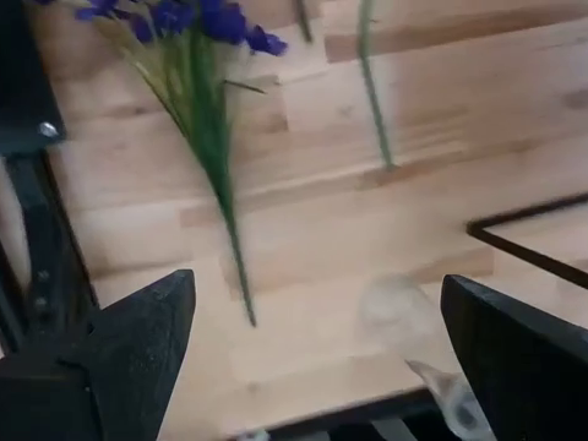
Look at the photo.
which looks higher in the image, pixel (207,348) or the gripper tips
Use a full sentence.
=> In the image, the gripper tips appear higher than pixel (207,348).
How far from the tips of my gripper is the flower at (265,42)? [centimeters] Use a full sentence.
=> The straight-line distance between the gripper tips and the flower at (265,42) is 23.8 cm.
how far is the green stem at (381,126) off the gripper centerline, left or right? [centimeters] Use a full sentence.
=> The arm's lateral step to align the jaws with the green stem at (381,126) is 6.5 cm to the right.
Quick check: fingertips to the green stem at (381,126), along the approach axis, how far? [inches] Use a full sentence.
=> The green stem at (381,126) lies ahead of the gripper tips, along the gripper axis, by 9.1 in.
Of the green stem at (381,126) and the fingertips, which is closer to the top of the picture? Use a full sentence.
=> The green stem at (381,126) is nearer the top of the picture than the fingertips.
